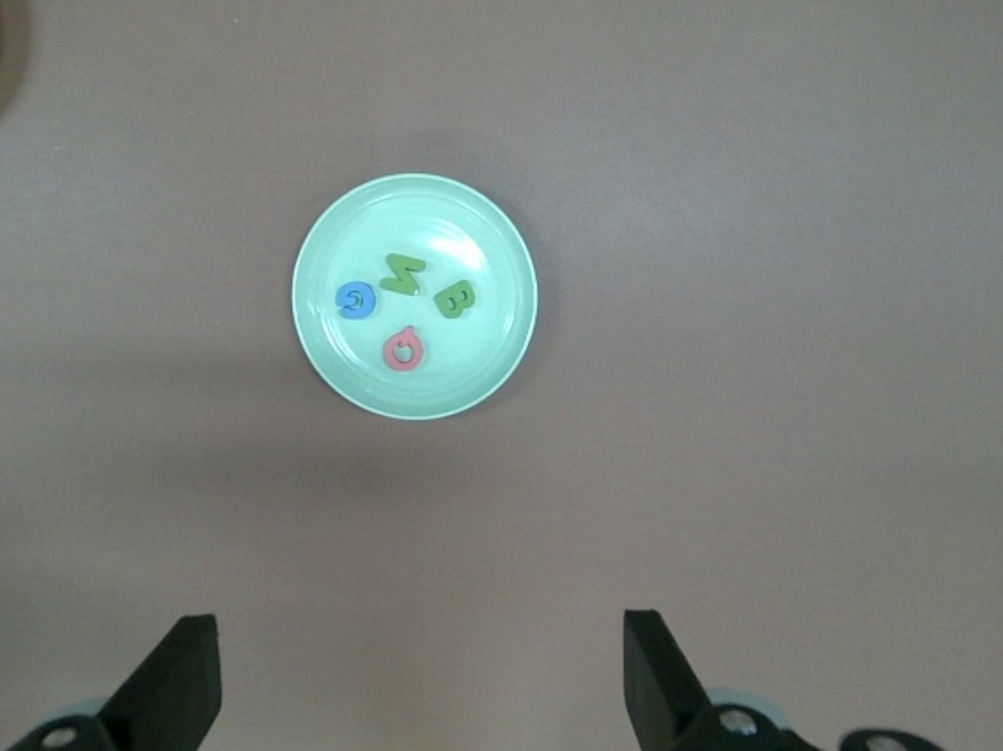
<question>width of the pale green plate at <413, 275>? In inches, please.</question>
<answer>That'd be about 7.8 in.</answer>
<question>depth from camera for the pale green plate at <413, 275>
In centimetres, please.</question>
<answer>Its depth is about 57.3 cm.</answer>
